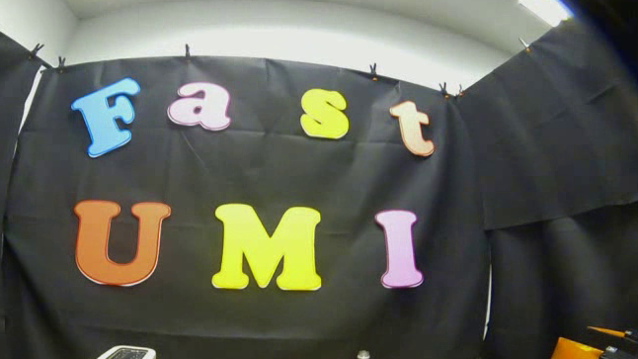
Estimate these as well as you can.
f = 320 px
<question>camera to point (297, 86) distance pls
Report lengths in centimetres.</question>
<answer>120.5 centimetres</answer>
<question>Point (75, 111) closer than 50 centimetres to the lens? True or false?</question>
<answer>false</answer>
<question>How far does the camera sit from point (12, 135) (centimetres)?</question>
<answer>69.0 centimetres</answer>
<question>Kindly provide the distance between point (12, 135) and point (139, 233). Report lengths in centimetres.</question>
<answer>63.4 centimetres</answer>
<question>Estimate how far from the lens point (54, 328) is. Report lengths in centimetres.</question>
<answer>58.2 centimetres</answer>
<question>What's the depth of point (332, 27) in this frame (centimetres)?</question>
<answer>163.8 centimetres</answer>
